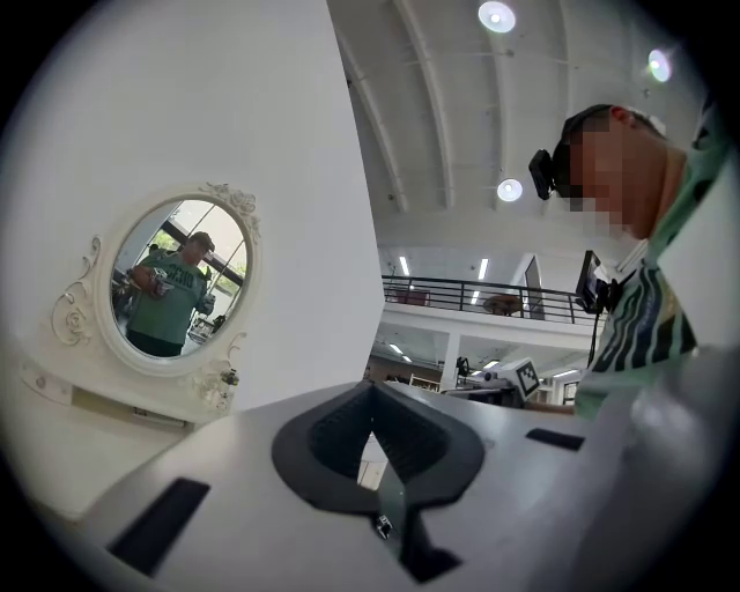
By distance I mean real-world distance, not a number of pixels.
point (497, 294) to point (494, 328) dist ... 104 cm.
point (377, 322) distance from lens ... 198 cm.
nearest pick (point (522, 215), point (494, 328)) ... Point (494, 328).
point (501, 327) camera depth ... 301 cm.
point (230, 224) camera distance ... 53 cm.
